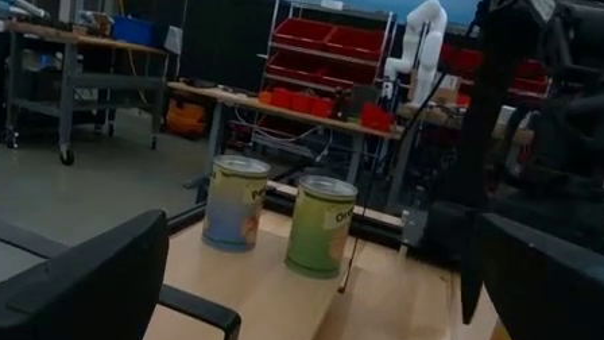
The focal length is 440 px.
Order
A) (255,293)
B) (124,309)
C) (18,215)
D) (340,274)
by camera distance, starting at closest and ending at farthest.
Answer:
(124,309), (255,293), (340,274), (18,215)

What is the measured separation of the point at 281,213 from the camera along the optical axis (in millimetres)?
803

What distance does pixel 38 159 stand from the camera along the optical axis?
3.39 meters

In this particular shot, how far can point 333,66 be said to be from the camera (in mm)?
4192

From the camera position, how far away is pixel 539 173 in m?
0.35

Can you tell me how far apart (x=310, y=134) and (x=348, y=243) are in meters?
2.90

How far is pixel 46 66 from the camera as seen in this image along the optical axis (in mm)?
3566

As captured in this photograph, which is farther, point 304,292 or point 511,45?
point 511,45

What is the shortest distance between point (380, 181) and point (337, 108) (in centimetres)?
65.3

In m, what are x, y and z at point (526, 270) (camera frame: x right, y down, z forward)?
(0.046, 0.021, 0.091)

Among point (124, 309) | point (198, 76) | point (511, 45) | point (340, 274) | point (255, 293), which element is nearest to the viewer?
point (124, 309)

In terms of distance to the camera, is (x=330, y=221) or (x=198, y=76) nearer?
(x=330, y=221)

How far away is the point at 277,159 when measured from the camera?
369.4 centimetres

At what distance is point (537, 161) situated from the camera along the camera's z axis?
35.1 cm

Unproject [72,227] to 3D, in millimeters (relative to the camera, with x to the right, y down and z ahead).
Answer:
(-1309, 326, 2446)

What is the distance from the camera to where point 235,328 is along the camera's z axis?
149 mm

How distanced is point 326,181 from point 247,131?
3.26m

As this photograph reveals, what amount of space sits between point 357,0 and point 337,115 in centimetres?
221.6

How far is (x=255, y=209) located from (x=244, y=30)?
12.983ft

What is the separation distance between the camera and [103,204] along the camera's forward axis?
2.82 meters

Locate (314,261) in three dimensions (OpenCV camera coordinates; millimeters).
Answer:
(14, 99, 481)

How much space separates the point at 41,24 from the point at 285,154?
2.30 m
